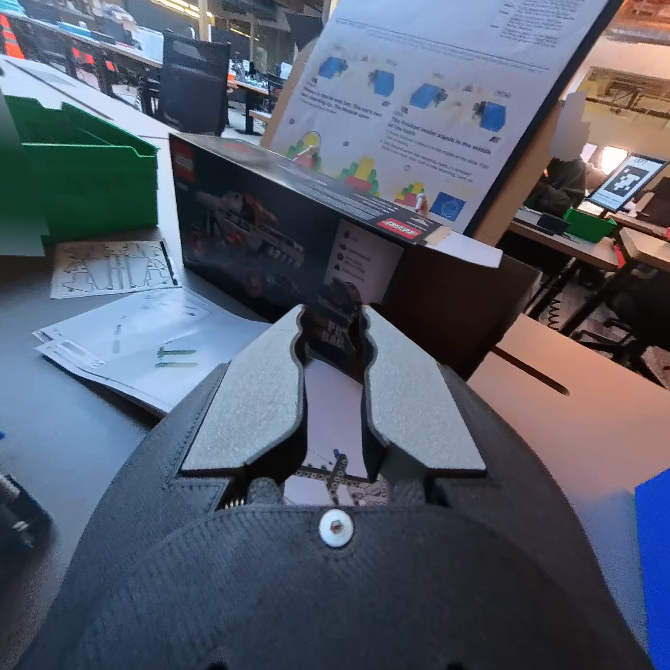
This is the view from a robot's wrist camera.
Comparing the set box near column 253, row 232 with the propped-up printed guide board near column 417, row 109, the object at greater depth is the propped-up printed guide board.
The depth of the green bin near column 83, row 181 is 308 millimetres.
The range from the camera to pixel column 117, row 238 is 363 millimetres.
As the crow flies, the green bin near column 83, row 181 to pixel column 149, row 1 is 7006 millimetres.
